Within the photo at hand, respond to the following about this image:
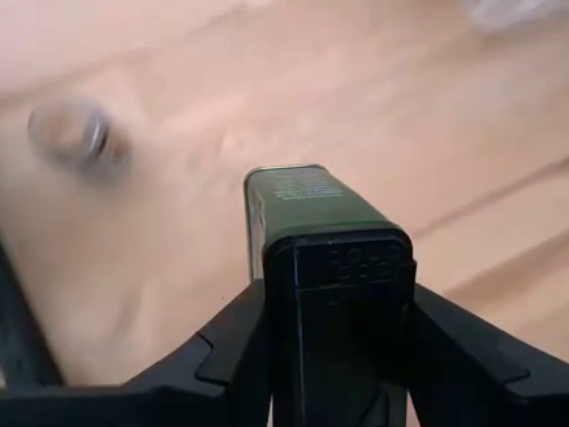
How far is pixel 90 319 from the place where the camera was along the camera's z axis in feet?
0.911

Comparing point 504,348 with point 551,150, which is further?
point 551,150

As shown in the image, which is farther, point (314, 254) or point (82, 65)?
point (82, 65)

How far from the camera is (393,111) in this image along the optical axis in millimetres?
298

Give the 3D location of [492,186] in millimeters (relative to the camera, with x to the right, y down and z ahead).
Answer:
(149, -19, 298)

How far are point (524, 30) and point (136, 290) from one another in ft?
1.092

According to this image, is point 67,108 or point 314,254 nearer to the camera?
point 314,254

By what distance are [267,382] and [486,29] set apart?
31.5 centimetres

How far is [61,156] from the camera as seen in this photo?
0.270m

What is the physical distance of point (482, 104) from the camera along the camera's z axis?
0.991 ft

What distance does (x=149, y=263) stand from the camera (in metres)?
0.282

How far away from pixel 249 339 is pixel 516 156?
0.293 m

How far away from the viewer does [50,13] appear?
0.290 m

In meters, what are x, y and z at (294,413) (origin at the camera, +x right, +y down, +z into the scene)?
(0.002, 0.042, 0.088)

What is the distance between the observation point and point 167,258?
0.929 ft

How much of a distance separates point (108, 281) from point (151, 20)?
0.181 metres

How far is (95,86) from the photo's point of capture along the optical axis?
28.9 centimetres
